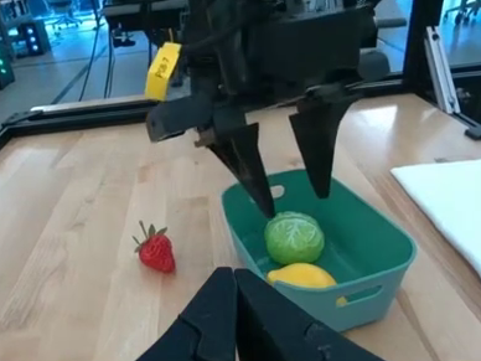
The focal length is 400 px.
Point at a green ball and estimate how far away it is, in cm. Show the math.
Pixel: (291, 233)
Edges: (264, 238), (324, 238)
Span in pixels = 324 − 264 = 60 px
Actual span ≈ 4.9 cm
Depth = focal length × actual span / span in pixels = 400 × 4.9 / 60 = 32.7 cm
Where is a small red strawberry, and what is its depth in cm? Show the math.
Pixel: (154, 248)
Edges: (135, 250), (170, 243)
Span in pixels = √((170 − 135)² + (250 − 243)²) = 36 px
Actual span ≈ 3.3 cm
Depth = focal length × actual span / span in pixels = 400 × 3.3 / 36 = 36.7 cm
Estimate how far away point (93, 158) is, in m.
0.61
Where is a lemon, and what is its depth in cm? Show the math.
Pixel: (305, 276)
Edges: (272, 271), (334, 279)
Span in pixels = √((334 − 272)² + (279 − 271)²) = 63 px
Actual span ≈ 4.4 cm
Depth = focal length × actual span / span in pixels = 400 × 4.4 / 63 = 27.9 cm
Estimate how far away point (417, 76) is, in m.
0.68
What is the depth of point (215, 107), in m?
0.26
